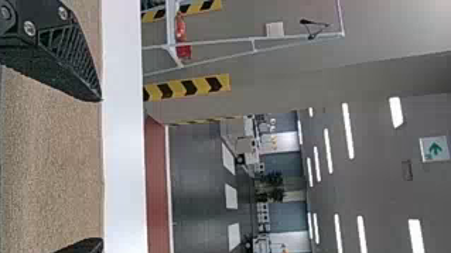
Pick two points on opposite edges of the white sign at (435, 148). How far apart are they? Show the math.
Actual size ≈ 20.7 cm
Edge pixels: (435, 138), (437, 160)
Size in the image = sqrt((437 - 435)^2 + (160 - 138)^2) = 22 px
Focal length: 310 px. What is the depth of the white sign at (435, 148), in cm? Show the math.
Distance = focal length * actual size / size in the image = 310 * 20.7 / 22 = 291.7 cm
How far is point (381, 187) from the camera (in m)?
4.82
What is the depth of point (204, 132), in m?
5.26
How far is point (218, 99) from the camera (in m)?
2.52
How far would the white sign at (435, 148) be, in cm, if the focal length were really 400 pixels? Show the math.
Distance = focal length * actual size / size in the image = 400 * 20.7 / 22 = 376.4 cm
